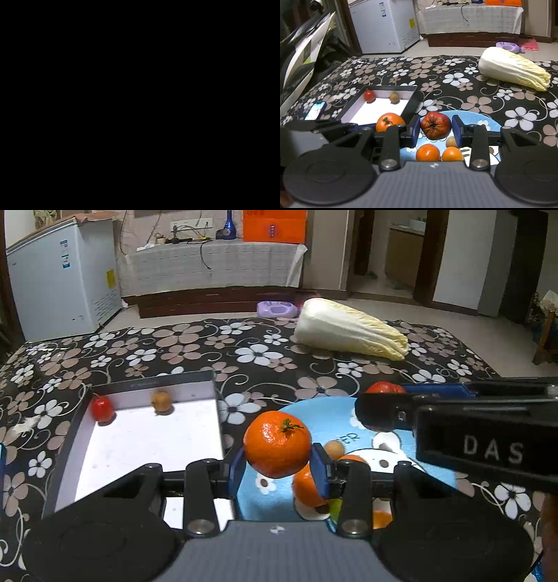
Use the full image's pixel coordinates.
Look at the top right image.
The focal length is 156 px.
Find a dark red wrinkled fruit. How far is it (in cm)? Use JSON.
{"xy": [435, 125], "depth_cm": 13.1}
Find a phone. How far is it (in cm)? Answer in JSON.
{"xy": [315, 110], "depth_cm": 41.0}
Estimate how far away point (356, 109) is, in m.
0.387
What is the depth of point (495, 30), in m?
1.578
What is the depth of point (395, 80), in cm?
51.1
